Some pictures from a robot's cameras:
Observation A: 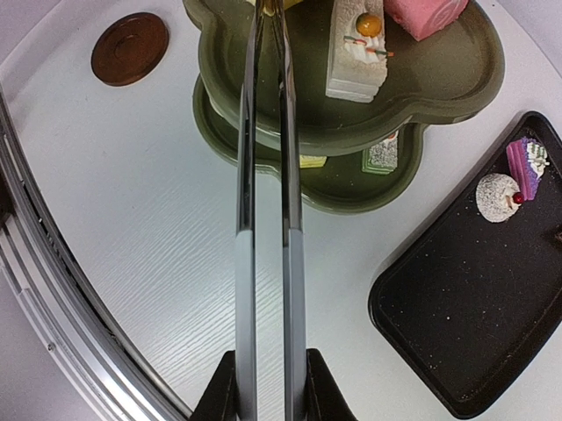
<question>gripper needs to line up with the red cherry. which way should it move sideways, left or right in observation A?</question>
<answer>right</answer>
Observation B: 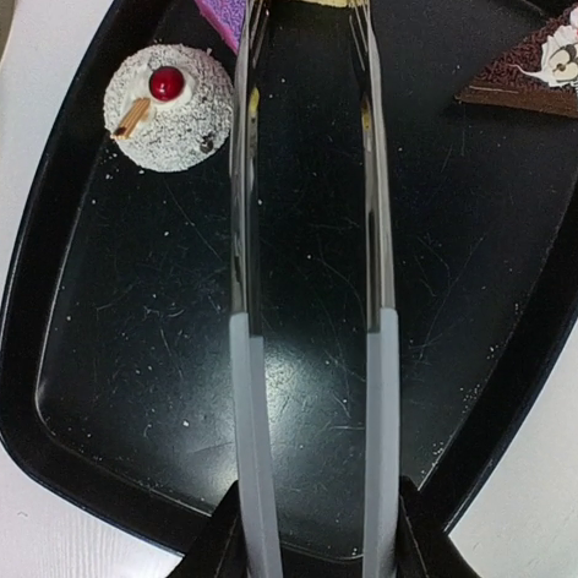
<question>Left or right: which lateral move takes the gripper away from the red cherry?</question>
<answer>right</answer>
